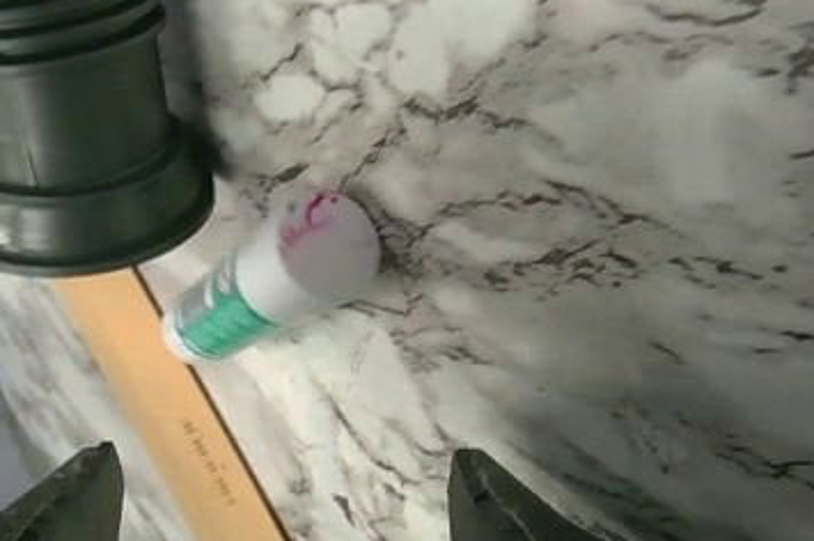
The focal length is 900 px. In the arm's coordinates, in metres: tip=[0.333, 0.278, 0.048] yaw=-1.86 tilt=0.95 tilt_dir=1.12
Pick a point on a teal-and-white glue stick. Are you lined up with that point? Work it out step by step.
Teal-and-white glue stick: pixel (308, 260)
Spot straight below the gripper: (441, 382)
Offset right in the image ≈ -0.022 m
Offset up in the image ≈ 0.019 m
Image right, in the arm's axes = (cos(yaw), sin(yaw)) = (cos(-1.86), sin(-1.86)) = (-0.285, -0.958)
Image up, in the arm's axes = (-sin(yaw), cos(yaw)) = (0.958, -0.285)
Move = offset right × image right + offset up × image up = -0.022 × (-0.285, -0.958) + 0.019 × (0.958, -0.285) = (0.024, 0.016) m
Target = tip + move = (0.333, 0.278) + (0.024, 0.016) = (0.357, 0.294) m
Distance to move = √(0.024² + 0.016²) = 0.029 m
Lined up (within 0.02 m)? 0.029 ≥ 0.02, so no
